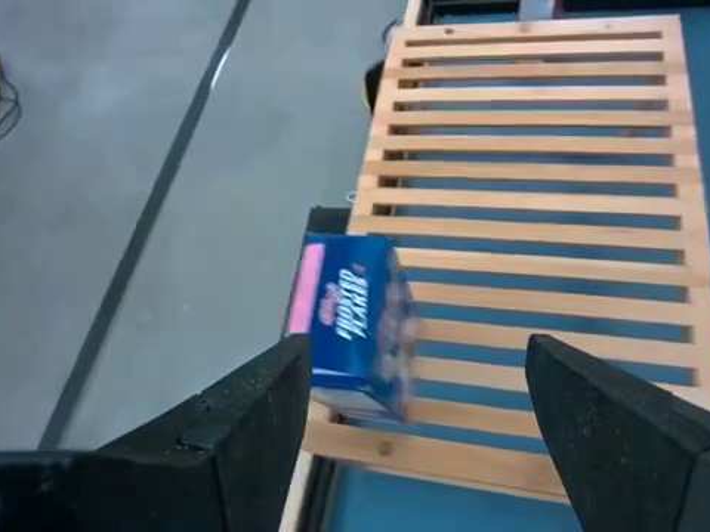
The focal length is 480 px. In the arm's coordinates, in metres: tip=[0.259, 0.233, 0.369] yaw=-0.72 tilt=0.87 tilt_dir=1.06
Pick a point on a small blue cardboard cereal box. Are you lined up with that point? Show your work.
Small blue cardboard cereal box: pixel (351, 302)
Going straight down, the gripper lands at: (475, 462)
Error right in the picture: about -0.041 m
Error up in the picture: about 0.053 m
Picture right, in the arm's axes = (cos(yaw), sin(yaw)) = (cos(-0.72), sin(-0.72)) = (0.752, -0.659)
Picture up, in the arm's axes = (-sin(yaw), cos(yaw)) = (0.659, 0.752)
Move = error right * picture right + error up * picture up = -0.041 * (0.752, -0.659) + 0.053 * (0.659, 0.752) = (0.004, 0.067) m
Goal = tip + move = (0.259, 0.233) + (0.004, 0.067) = (0.263, 0.300) m
Distance to move = sqrt(0.004^2 + 0.067^2) = 0.067 m
Lined up (within 0.02 m)? 0.067 >= 0.02, so no
